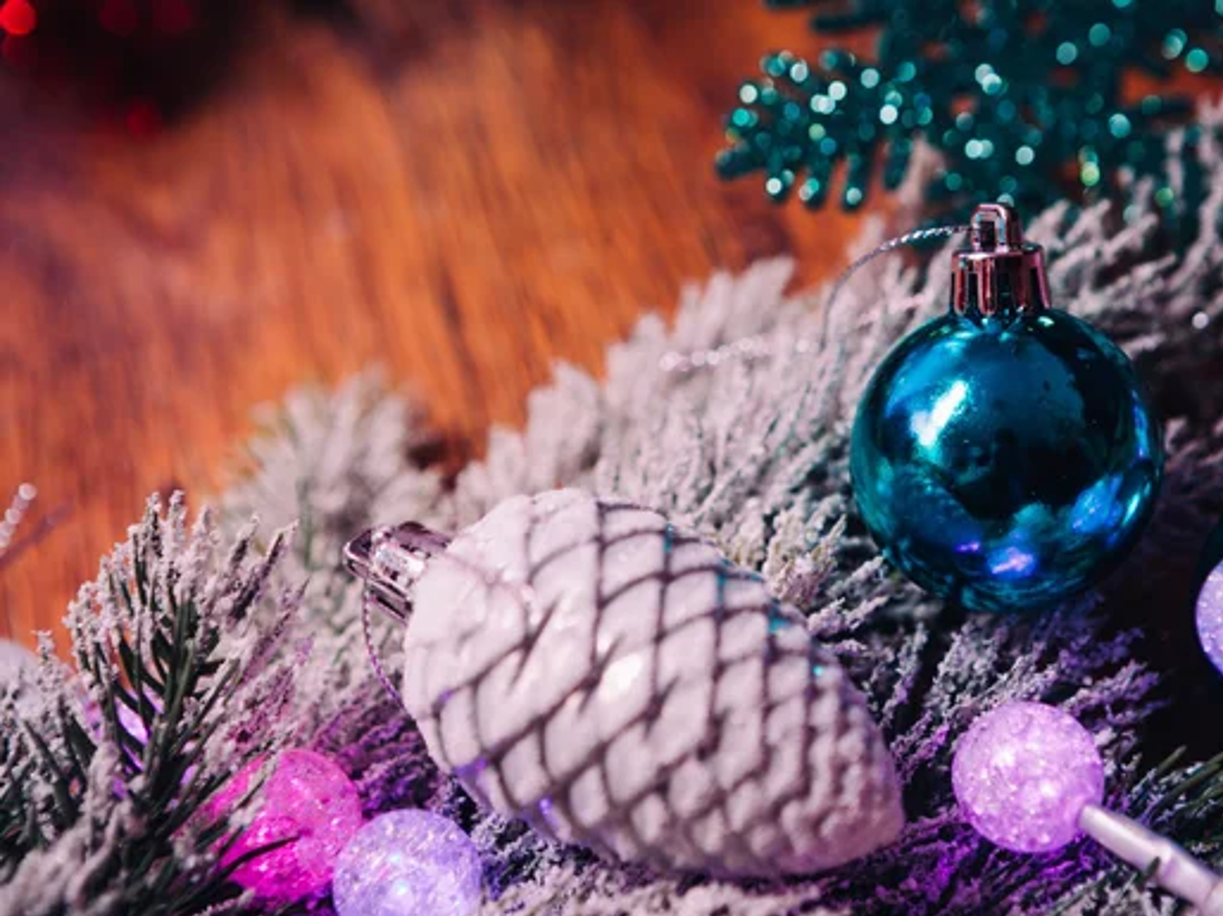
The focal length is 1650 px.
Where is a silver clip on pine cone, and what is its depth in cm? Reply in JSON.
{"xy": [631, 691], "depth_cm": 18.2}
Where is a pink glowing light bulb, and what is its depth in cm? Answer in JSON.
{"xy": [1026, 776], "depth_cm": 19.1}
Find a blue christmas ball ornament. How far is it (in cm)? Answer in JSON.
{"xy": [1005, 438], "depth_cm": 20.8}
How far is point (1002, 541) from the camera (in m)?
0.210
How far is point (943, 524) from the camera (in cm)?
21.2
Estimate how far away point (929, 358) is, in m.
0.216
